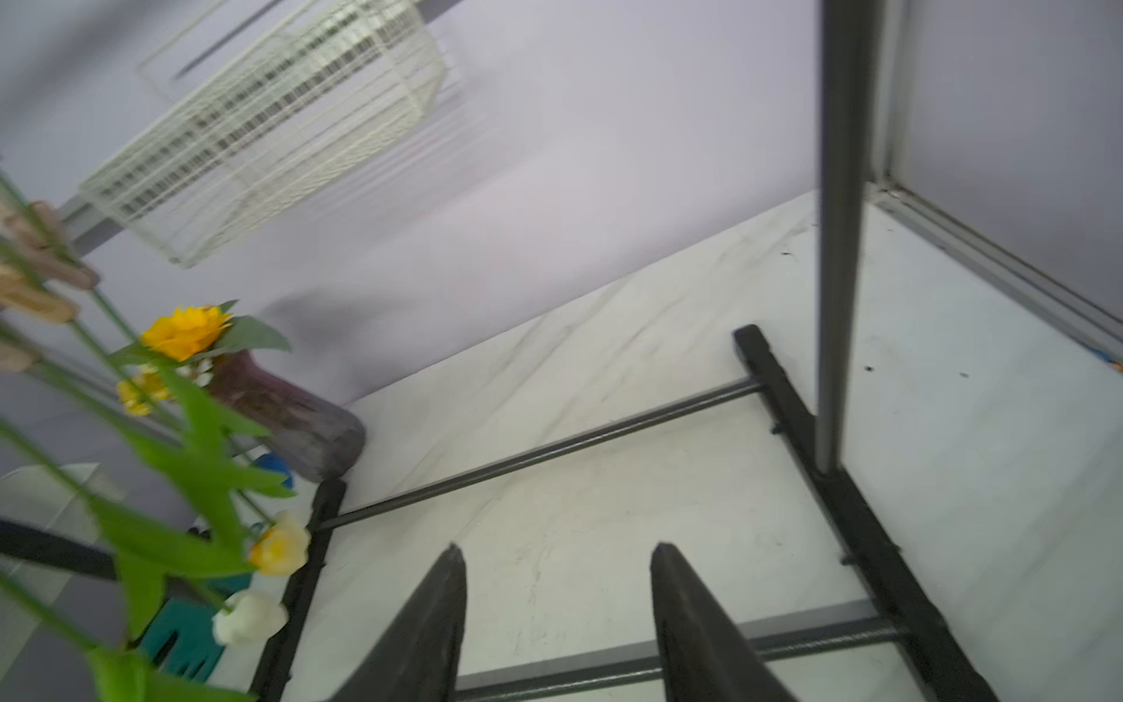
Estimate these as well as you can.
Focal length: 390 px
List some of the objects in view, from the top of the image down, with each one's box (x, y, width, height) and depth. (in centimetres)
1. black metal rack: [251, 0, 746, 702], 23.6 cm
2. yellow flower: [140, 306, 92, 56], 41.2 cm
3. glass vase: [206, 351, 160, 132], 54.6 cm

